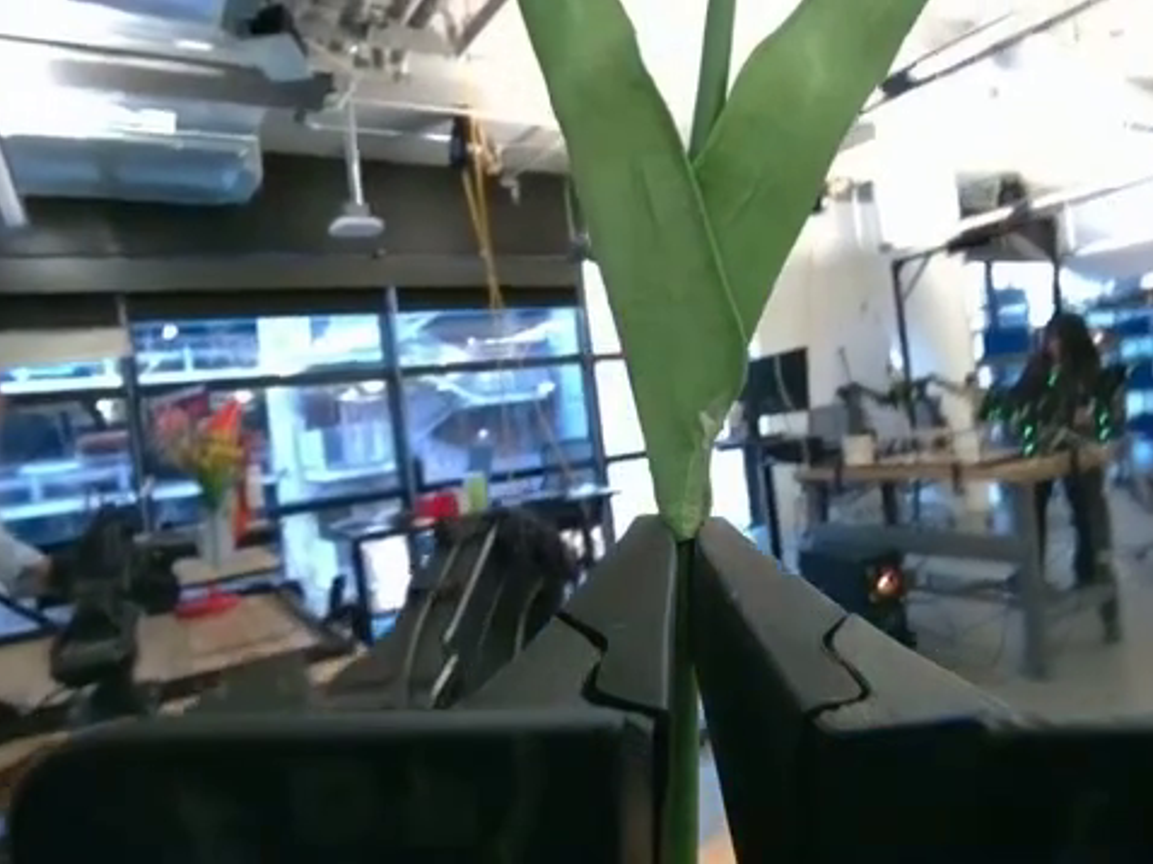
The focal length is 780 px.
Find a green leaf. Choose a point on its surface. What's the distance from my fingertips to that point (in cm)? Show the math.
Where the fingertips would meet: at (699, 558), depth ≈ 10.9 cm
Green leaf: at (640, 199), depth ≈ 10.8 cm
Ahead = object depth - fingertip depth = 10.8 - 10.9 = -0.1 cm
Right of the fingertips ≈ -0.8 cm
Down from the fingertips ≈ -5.0 cm
Total distance = √(ahead² + right² + down²) = √((-0.1)² + (-0.8)² + (-5.0)²) = 5.1 cm
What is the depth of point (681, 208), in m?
0.107
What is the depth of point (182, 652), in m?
1.504
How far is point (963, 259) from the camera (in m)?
4.079
